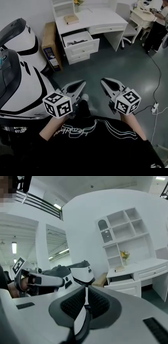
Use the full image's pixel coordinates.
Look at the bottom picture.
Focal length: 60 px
relative depth the spot at pixel [129, 276] wrt the spot at pixel [139, 267] ... 23 cm
the spot at pixel [120, 217] camera depth ... 111 cm
the spot at pixel [72, 219] camera range ... 187 cm
shallower of the spot at pixel [84, 265] and the spot at pixel [60, 286] ... the spot at pixel [60, 286]
camera range to the spot at pixel [90, 284] ... 117 cm
